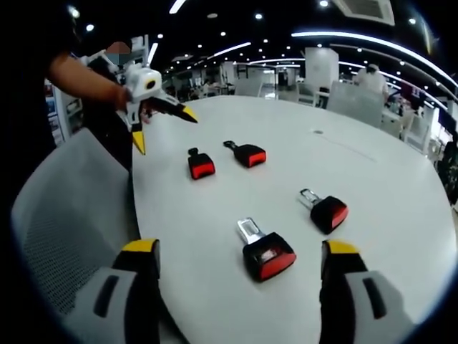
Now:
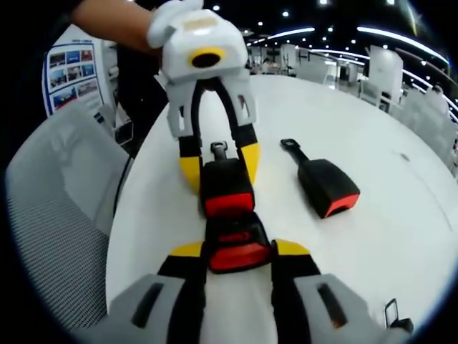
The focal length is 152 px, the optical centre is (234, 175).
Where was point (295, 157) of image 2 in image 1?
[232, 148]
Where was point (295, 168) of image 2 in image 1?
[232, 152]
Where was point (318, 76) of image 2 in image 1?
[254, 88]
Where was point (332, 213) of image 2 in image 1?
[253, 164]
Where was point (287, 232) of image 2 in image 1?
[232, 176]
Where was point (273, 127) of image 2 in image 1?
[217, 137]
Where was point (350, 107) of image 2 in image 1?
[277, 110]
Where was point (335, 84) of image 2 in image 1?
[275, 91]
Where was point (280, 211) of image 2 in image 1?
[227, 170]
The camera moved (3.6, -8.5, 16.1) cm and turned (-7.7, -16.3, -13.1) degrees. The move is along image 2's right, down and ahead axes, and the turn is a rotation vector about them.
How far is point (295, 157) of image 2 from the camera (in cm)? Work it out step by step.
In image 1: (232, 148)
Lens distortion: too large to triangulate
Depth by eye ≈ 21.0 cm
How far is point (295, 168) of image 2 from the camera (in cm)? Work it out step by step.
In image 1: (232, 152)
Lens distortion: too large to triangulate
Depth by eye ≈ 20.0 cm
